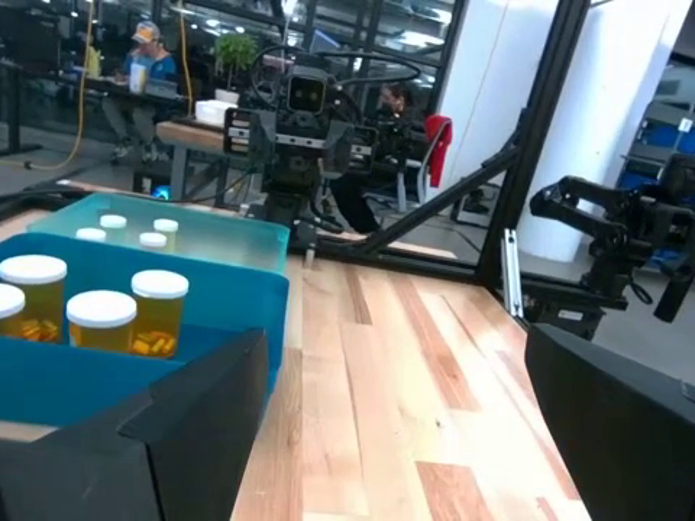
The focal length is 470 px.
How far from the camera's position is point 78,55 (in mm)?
4295

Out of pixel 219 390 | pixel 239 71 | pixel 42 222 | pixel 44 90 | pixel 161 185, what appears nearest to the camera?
pixel 219 390

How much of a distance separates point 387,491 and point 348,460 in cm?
3.6

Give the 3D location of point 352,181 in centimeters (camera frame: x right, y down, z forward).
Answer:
(3.7, -58.7, 351.3)

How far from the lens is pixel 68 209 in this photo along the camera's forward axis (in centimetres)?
53.3

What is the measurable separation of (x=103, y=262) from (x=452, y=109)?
543.6 centimetres

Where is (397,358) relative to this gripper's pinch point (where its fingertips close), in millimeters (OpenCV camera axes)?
(43, 87, 402)

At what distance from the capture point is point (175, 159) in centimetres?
205.6

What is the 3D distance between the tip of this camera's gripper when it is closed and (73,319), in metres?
0.30

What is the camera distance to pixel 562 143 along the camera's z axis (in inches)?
178.94

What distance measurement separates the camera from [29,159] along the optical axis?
4.17 m

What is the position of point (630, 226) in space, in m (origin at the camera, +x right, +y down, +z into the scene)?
(0.483, -0.058, 0.791)

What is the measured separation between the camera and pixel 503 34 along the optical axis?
5.15 m

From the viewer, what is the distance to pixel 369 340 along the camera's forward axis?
21.20 inches

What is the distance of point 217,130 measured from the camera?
7.169 ft

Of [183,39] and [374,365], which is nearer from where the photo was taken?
[374,365]

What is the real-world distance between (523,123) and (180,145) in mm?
1646

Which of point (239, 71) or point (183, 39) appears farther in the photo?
point (183, 39)

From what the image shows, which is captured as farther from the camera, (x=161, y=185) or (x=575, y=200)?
(x=161, y=185)

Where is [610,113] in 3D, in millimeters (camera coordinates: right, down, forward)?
(2473, -1383, 4370)

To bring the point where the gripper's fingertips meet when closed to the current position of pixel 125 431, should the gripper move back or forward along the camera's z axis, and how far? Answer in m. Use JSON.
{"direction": "back", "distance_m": 0.049}

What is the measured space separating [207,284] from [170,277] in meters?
0.06

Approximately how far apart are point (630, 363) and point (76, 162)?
5.15 meters

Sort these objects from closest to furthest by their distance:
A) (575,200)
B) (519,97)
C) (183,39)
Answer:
1. (575,200)
2. (183,39)
3. (519,97)

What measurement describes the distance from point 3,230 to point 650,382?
718mm

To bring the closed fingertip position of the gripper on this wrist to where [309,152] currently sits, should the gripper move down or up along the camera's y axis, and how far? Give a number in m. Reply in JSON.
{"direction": "up", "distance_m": 0.155}

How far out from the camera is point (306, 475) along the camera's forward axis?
0.33 m
